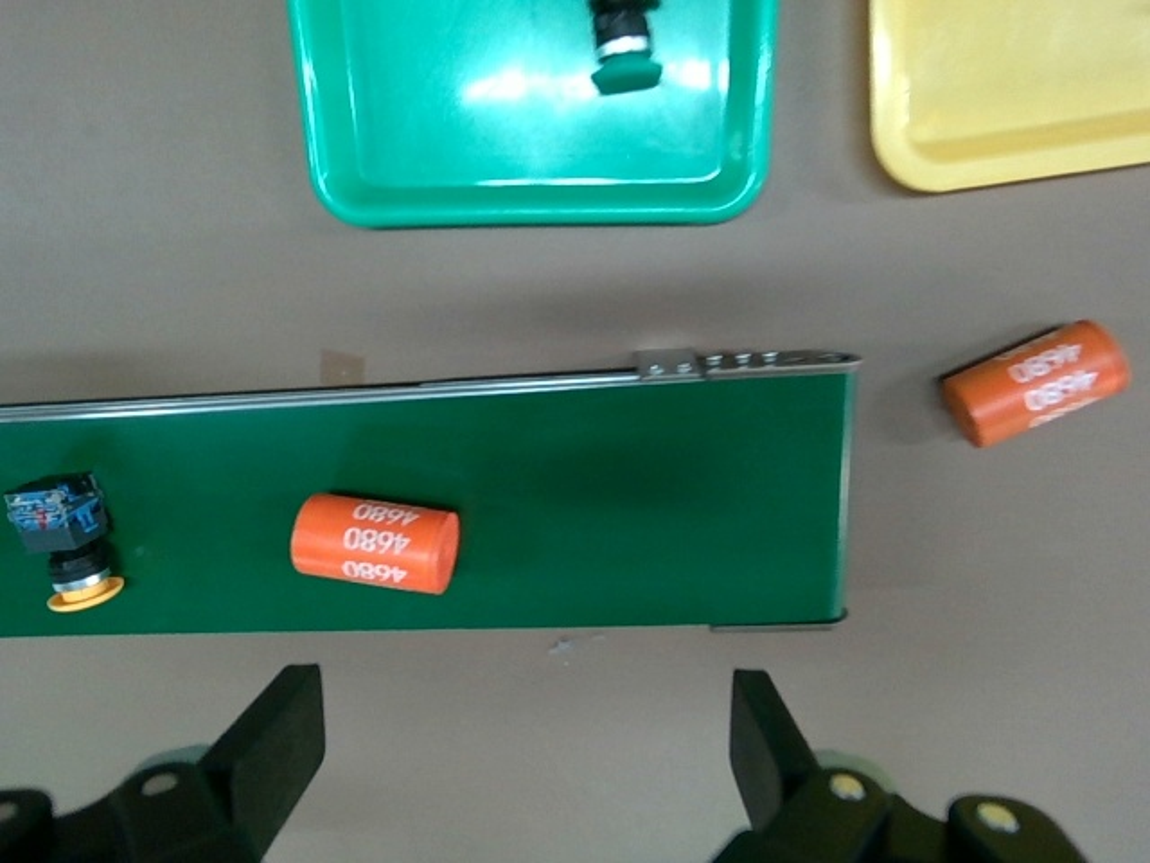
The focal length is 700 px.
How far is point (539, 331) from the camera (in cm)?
43.1
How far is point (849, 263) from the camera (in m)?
0.401
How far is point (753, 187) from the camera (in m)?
0.369
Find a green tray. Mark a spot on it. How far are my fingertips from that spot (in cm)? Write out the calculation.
Where the fingertips would meet: at (533, 687), depth ≈ 16.4 cm
Green tray: at (457, 112), depth ≈ 39.1 cm
Forward = object depth − fingertip depth = 39.1 − 16.4 = 22.7 cm
Right of the fingertips ≈ -5.8 cm
Down from the fingertips ≈ -24.2 cm
Total distance = √(forward² + right² + down²) = √(22.7² + (-5.8)² + (-24.2)²) = 33.7 cm
